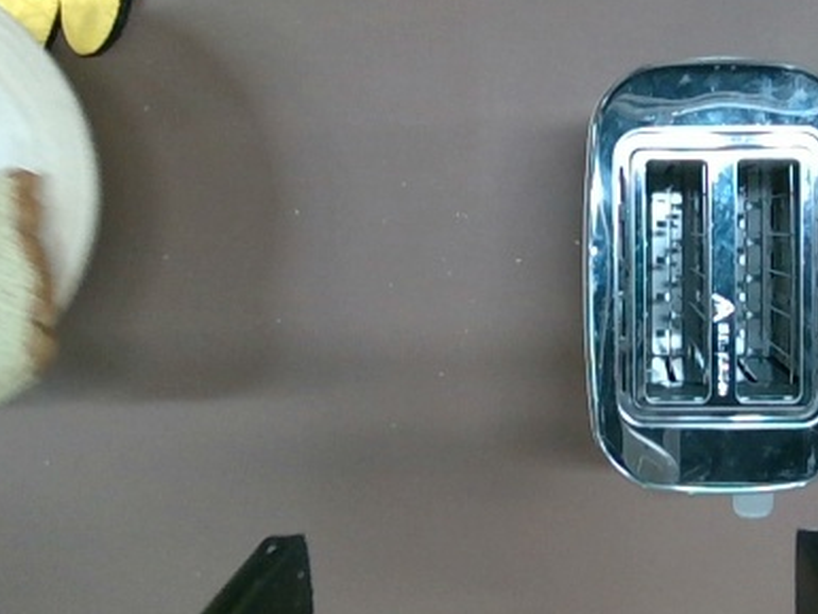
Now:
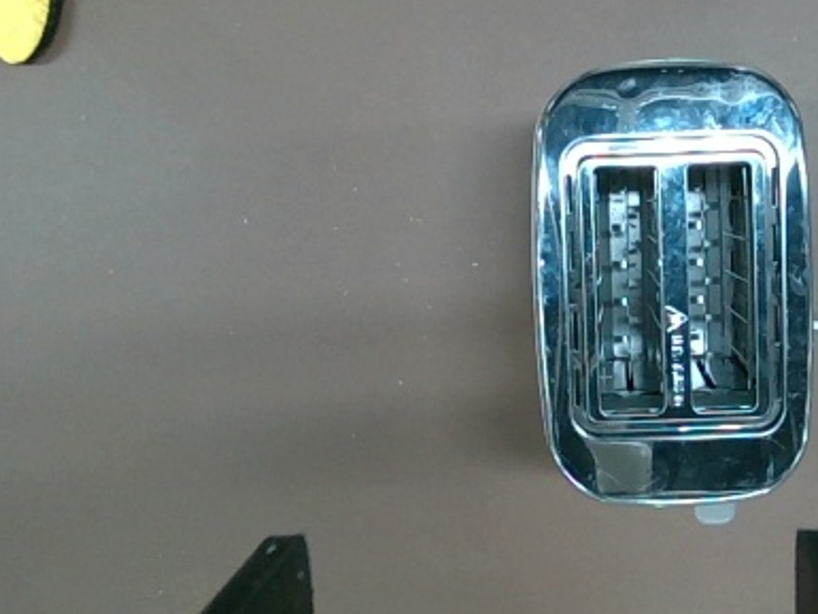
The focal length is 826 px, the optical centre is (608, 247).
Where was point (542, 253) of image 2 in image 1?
[594, 241]
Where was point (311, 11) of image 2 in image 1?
[369, 11]
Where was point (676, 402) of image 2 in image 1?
[720, 390]
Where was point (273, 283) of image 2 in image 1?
[321, 273]
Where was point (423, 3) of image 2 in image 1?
[477, 5]
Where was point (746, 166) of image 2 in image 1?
[794, 163]
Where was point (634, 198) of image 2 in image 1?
[677, 198]
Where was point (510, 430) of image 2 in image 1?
[548, 424]
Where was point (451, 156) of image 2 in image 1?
[499, 153]
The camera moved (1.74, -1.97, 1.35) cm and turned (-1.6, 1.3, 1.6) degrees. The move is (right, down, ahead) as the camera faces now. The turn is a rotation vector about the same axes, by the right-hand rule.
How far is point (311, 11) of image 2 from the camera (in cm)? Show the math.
Match in image 1: (369, 11)
Lens distortion: small
Corrected for the turn = (369, 11) rotated by (1.6, -1.3, -1.6) degrees = (340, -9)
Shift in x = 340 - 311 = 29 px
Pixels from centre = 340 - 608 = -268 px
Depth = (focal length * move right - pixels from centre * move ahead) / shift = (826 * 1.74 - (-268) * 1.35) / 29 = (1437.24 - (-361.8)) / 29 = 1799.04 / 29 = 62.0 cm
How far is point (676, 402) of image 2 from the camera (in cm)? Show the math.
Match in image 1: (720, 390)
Lens distortion: small
Corrected for the turn = (720, 390) rotated by (1.6, -1.3, -1.6) degrees = (704, 363)
Shift in y = 363 - 402 = -39 px
Pixels from centre = 363 - 247 = 116 px
Depth = (focal length * move down - pixels from centre * move ahead) / shift = (826 * (-1.97) - 116 * 1.35) / (-39) = (-1627.22 - 156.6) / (-39) = -1783.82 / (-39) = 45.7 cm
